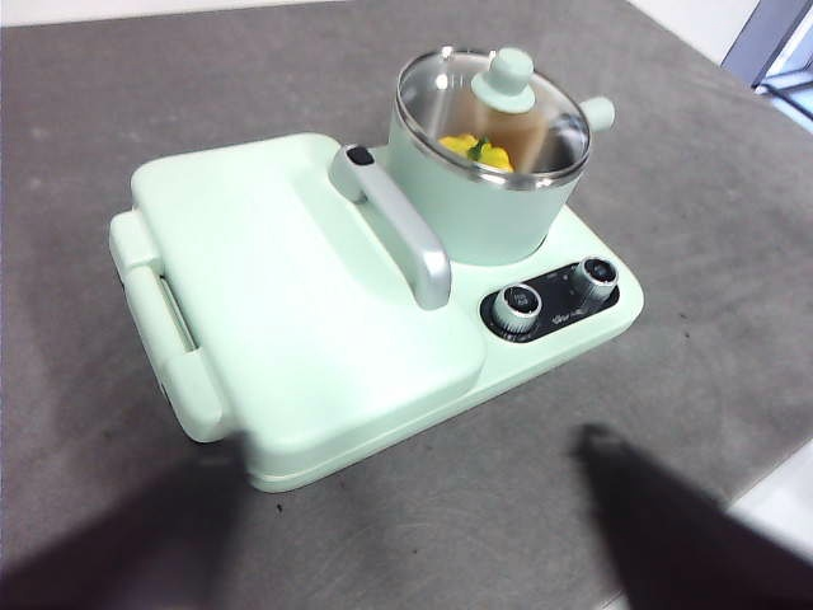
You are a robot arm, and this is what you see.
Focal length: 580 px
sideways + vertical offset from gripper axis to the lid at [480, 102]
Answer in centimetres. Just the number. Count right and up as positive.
[+4.7, +6.2]

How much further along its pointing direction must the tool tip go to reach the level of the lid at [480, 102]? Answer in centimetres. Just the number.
34.6

